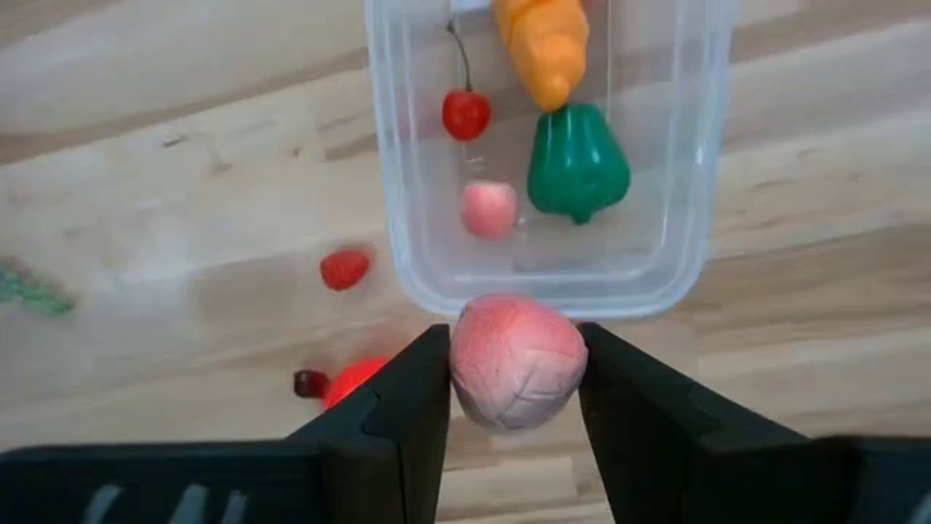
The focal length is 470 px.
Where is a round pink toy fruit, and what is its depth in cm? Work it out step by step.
Pixel: (518, 354)
Edge pixels: (511, 429), (524, 298)
Size in the image = sqrt((524 - 511)^2 + (429 - 298)^2) = 132 px
True size: about 2.6 cm
Distance = focal length * true size / size in the image = 470 * 2.6 / 132 = 9.3 cm
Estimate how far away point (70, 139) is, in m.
0.276
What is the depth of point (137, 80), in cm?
26.2
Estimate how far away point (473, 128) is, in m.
0.236
